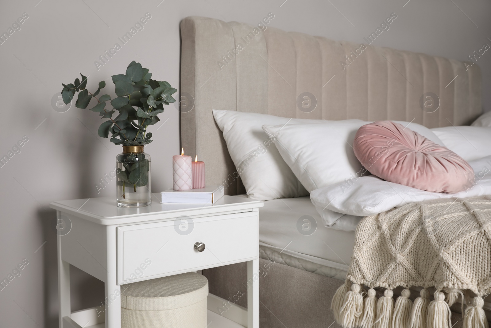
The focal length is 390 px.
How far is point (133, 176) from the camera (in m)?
1.127
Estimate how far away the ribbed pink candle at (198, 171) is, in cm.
128.2
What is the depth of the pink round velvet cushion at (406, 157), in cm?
124.0
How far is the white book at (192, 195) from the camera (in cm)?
116.4
